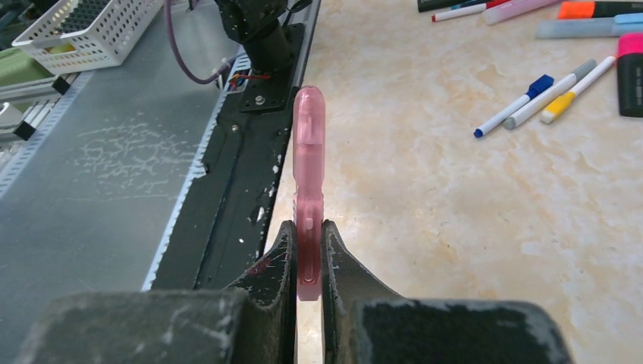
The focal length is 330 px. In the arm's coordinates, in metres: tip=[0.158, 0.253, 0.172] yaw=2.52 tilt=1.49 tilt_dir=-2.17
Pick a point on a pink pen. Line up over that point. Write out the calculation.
Pink pen: at (308, 117)
Going straight down, the gripper lands at: (312, 229)
Error right in the image: about 0.009 m
Error up in the image: about 0.029 m
Image right, in the arm's axes = (cos(yaw), sin(yaw)) = (cos(2.52), sin(2.52)) = (-0.813, 0.582)
Image up, in the arm's axes = (-sin(yaw), cos(yaw)) = (-0.582, -0.813)
Move = error right * image right + error up * image up = 0.009 * (-0.813, 0.582) + 0.029 * (-0.582, -0.813) = (-0.024, -0.018) m
New position = tip + move = (0.158, 0.253) + (-0.024, -0.018) = (0.134, 0.235) m
Distance to move = sqrt((-0.024)^2 + (-0.018)^2) = 0.030 m
Lined up already (within 0.02 m)? 0.030 >= 0.02, so no
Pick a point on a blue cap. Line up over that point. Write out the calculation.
Blue cap: at (543, 83)
Going straight down, the gripper lands at: (312, 229)
Error right in the image: about 0.211 m
Error up in the image: about 0.217 m
Image right, in the arm's axes = (cos(yaw), sin(yaw)) = (cos(2.52), sin(2.52)) = (-0.813, 0.582)
Image up, in the arm's axes = (-sin(yaw), cos(yaw)) = (-0.582, -0.813)
Move = error right * image right + error up * image up = 0.211 * (-0.813, 0.582) + 0.217 * (-0.582, -0.813) = (-0.298, -0.054) m
New position = tip + move = (0.158, 0.253) + (-0.298, -0.054) = (-0.140, 0.199) m
Distance to move = sqrt((-0.298)^2 + (-0.054)^2) = 0.303 m
Lined up already (within 0.02 m)? 0.303 >= 0.02, so no
